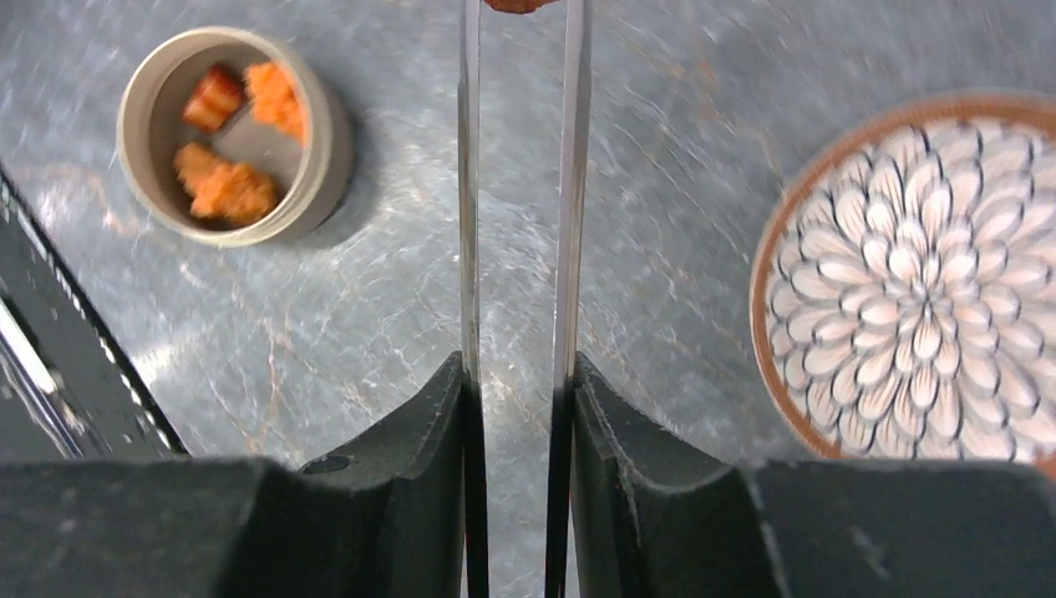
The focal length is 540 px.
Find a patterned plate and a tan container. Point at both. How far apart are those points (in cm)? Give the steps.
Patterned plate: pixel (903, 277), depth ~ 29.4 cm
Tan container: pixel (309, 168), depth ~ 28.2 cm
Offset across the image ~ 32.7 cm
Depth offset = 29.4 - 28.2 = 1.2 cm
Distance = sqrt(offset across the image**2 + depth offset**2) = sqrt(32.7**2 + 1.2**2) = 32.7 cm
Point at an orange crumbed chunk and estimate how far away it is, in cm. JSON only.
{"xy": [273, 96], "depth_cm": 29.4}
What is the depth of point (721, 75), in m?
0.305
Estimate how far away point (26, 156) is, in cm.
35.3
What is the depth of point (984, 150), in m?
0.274
